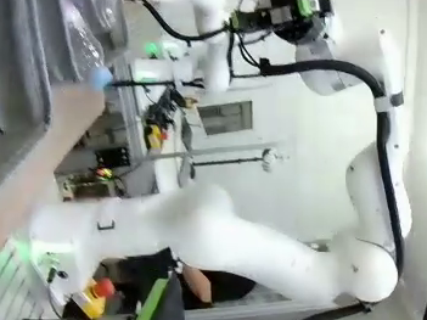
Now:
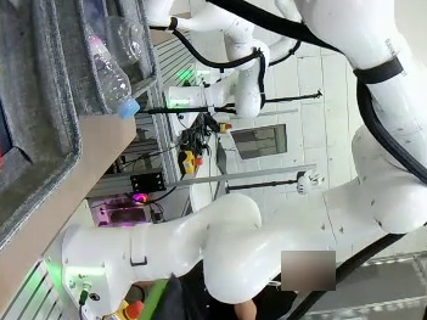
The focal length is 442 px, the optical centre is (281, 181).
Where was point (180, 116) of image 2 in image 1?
[147, 89]
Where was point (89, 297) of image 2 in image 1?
[57, 275]
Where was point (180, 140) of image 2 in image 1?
[146, 114]
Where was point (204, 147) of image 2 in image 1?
[170, 122]
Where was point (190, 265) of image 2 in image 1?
[160, 242]
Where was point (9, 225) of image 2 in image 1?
out of view
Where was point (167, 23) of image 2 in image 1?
out of view
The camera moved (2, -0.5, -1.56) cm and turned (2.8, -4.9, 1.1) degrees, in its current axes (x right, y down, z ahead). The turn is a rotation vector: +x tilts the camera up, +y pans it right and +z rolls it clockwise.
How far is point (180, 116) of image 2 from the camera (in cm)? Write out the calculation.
In image 1: (147, 89)
Lens distortion: too large to triangulate
Depth by eye: about 198.7 cm
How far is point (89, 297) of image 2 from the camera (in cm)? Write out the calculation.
In image 1: (57, 275)
Lens distortion: too large to triangulate
Depth by eye: about 80.4 cm
